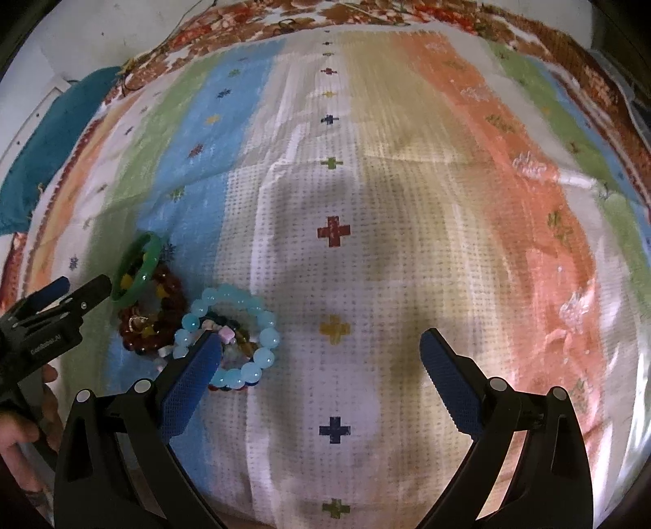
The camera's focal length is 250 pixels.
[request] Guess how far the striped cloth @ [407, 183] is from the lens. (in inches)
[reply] About 6.3 inches
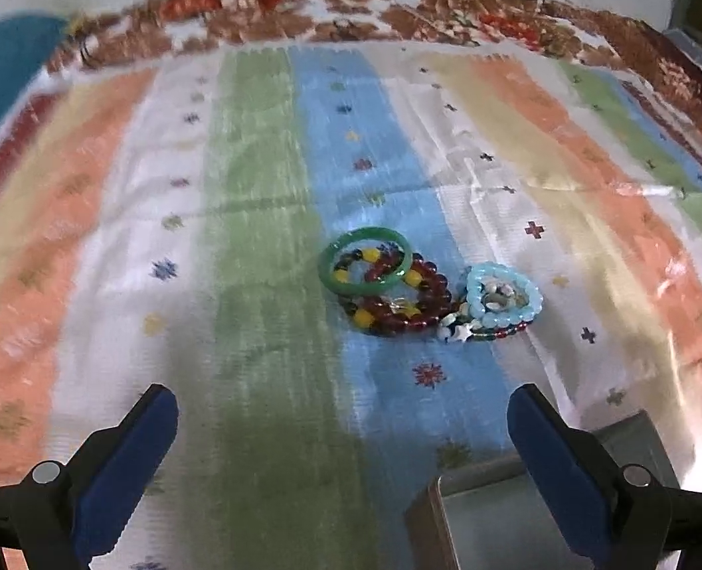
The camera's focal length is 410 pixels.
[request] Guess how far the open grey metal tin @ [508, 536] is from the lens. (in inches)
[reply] About 7.9 inches
